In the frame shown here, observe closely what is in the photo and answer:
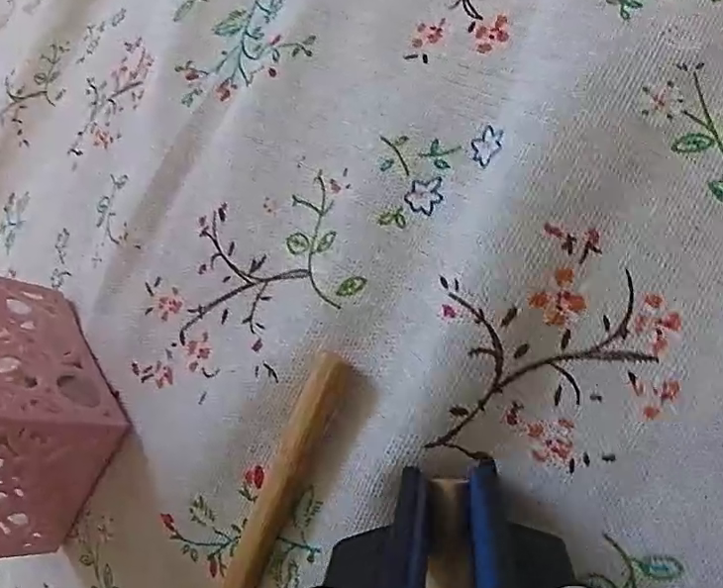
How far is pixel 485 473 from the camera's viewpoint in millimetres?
112

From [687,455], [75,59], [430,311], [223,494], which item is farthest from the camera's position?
[75,59]

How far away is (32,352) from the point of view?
169 millimetres

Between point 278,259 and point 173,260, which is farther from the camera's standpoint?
point 173,260

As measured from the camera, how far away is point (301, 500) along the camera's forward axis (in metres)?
0.138

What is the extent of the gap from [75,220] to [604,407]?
19.6cm

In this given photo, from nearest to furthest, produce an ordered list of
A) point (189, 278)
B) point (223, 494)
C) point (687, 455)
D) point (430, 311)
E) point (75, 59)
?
point (687, 455) < point (430, 311) < point (223, 494) < point (189, 278) < point (75, 59)

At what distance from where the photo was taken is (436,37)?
147 mm

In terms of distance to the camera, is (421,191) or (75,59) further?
(75,59)

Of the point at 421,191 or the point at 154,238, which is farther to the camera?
the point at 154,238

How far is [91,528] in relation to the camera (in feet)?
0.594

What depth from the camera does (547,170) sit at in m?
0.124

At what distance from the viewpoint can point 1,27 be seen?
1.038 feet

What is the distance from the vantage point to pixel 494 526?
0.093 meters

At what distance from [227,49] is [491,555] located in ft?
0.566

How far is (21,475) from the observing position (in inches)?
6.09

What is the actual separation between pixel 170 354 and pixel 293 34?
0.332ft

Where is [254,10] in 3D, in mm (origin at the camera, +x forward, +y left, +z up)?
(188, 38, 95)

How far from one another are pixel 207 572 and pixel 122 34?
21.3 cm

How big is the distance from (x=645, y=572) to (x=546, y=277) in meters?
0.063

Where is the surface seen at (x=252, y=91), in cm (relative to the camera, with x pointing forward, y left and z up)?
(17.6, 3.4, 6.1)

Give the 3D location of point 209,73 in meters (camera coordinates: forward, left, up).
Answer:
(0.191, 0.052, 0.073)
